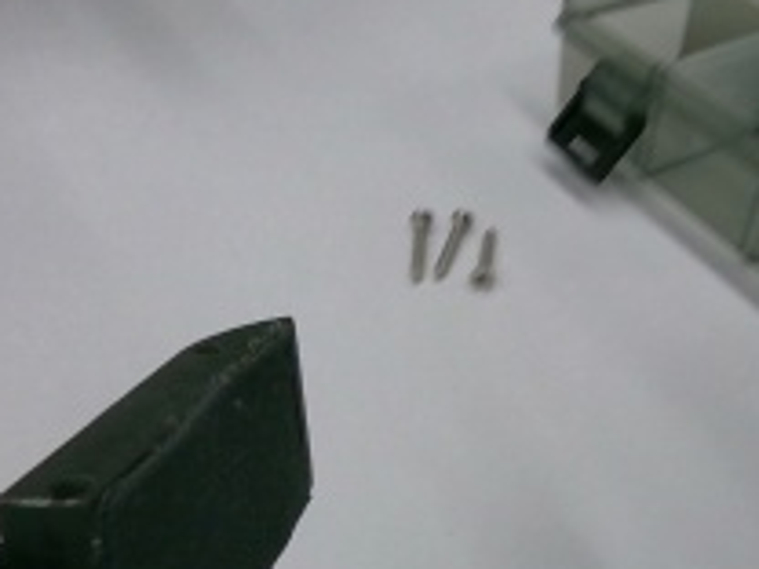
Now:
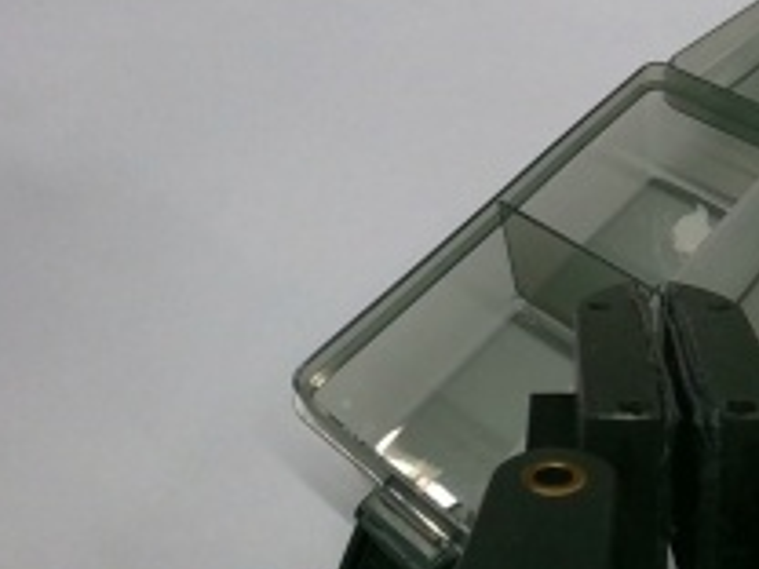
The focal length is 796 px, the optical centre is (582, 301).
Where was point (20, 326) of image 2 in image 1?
[331, 0]
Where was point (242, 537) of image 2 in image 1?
[474, 123]
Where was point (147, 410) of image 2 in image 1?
[416, 56]
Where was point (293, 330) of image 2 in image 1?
[519, 45]
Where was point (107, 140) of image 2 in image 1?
out of view
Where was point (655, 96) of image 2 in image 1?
out of view
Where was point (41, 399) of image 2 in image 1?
[344, 35]
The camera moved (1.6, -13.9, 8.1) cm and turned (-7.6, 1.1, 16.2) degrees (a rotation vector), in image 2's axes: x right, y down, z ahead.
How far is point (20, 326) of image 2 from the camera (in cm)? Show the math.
Same point in image 1: (331, 0)
Lens distortion: small
Corrected for the turn = (331, 0) rotated by (7.6, -1.1, -16.2) degrees = (205, -37)
Parallax in y = -37 − 326 = -363 px
Pixels from centre = -37 − 301 = -338 px
Depth = (focal length × move down − pixels from centre × move ahead) / parallax = (796 × (-13.9) − (-338) × 8.1) / (-363) = (-11064.4 − (-2737.8)) / (-363) = -8326.6 / (-363) = 22.9 cm
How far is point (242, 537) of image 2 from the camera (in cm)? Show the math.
Same point in image 1: (474, 123)
Lens distortion: small
Corrected for the turn = (474, 123) rotated by (7.6, -1.1, -16.2) degrees = (392, 50)
Parallax in y = 50 − 537 = -487 px
Pixels from centre = 50 − 301 = -251 px
Depth = (focal length × move down − pixels from centre × move ahead) / parallax = (796 × (-13.9) − (-251) × 8.1) / (-487) = (-11064.4 − (-2033.1)) / (-487) = -9031.3 / (-487) = 18.5 cm
